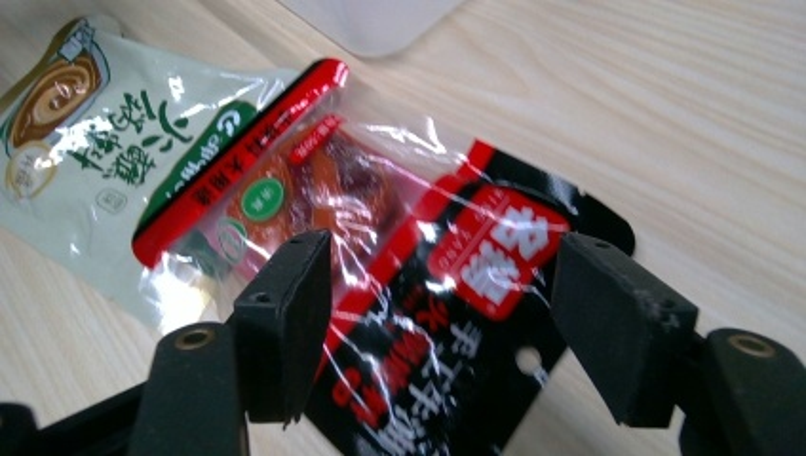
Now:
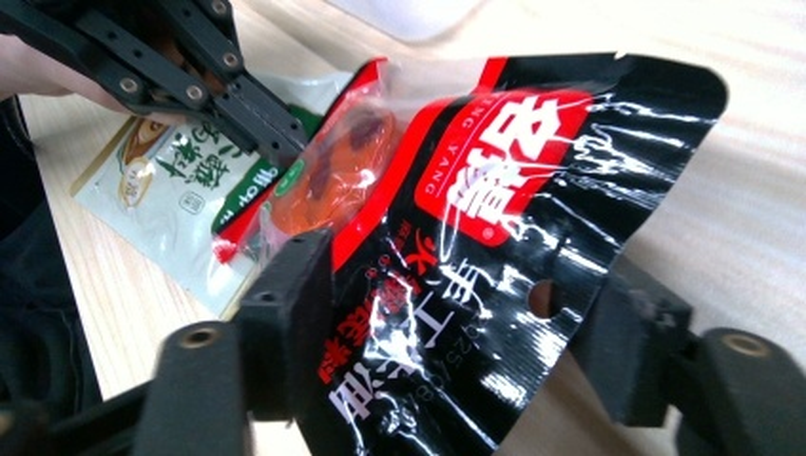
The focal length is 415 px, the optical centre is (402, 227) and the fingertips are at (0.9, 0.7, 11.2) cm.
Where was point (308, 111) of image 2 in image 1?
[252, 109]
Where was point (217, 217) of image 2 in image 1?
[141, 217]
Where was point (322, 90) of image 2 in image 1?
[266, 88]
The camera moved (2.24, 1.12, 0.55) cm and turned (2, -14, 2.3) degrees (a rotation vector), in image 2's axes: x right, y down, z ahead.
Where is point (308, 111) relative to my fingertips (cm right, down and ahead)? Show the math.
Match in image 1: (252, 109)
Lens distortion: small
Without the rotation = (252, 109) rotated by (-2, 14, -2.3) degrees = (356, 134)
Parallax in x = 356 - 308 = 48 px
Pixels from centre = 356 - 402 = -46 px
Depth = (focal length * move right - pixels from centre * move ahead) / parallax = (415 * 2.24 - (-46) * 0.55) / 48 = (929.6 - (-25.3)) / 48 = 954.9 / 48 = 19.9 cm
Right of the camera = (x - centre x) * depth / focal length = (308 - 402) * 19.9 / 415 = -4.5 cm
Down from the camera = (y - centre y) * depth / focal length = (111 - 227) * 19.9 / 415 = -5.6 cm
From the fingertips = (right, down, depth) - fingertips = (-4.5, -5.6, 19.9) - (0.9, 0.7, 11.2) = (-5.4, -6.3, 8.7) cm
Would closing now pinch that exact spot? no
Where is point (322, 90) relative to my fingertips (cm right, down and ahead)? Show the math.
Match in image 1: (266, 88)
Lens distortion: small
Without the rotation = (266, 88) rotated by (-2, 14, -2.3) degrees = (368, 114)
Parallax in x = 368 - 322 = 46 px
Pixels from centre = 368 - 402 = -34 px
Depth = (focal length * move right - pixels from centre * move ahead) / parallax = (415 * 2.24 - (-34) * 0.55) / 46 = (929.6 - (-18.7)) / 46 = 948.3 / 46 = 20.6 cm
Right of the camera = (x - centre x) * depth / focal length = (322 - 402) * 20.6 / 415 = -4.0 cm
Down from the camera = (y - centre y) * depth / focal length = (90 - 227) * 20.6 / 415 = -6.8 cm
From the fingertips = (right, down, depth) - fingertips = (-4.0, -6.8, 20.6) - (0.9, 0.7, 11.2) = (-4.9, -7.5, 9.4) cm
Would closing now pinch that exact spot? no
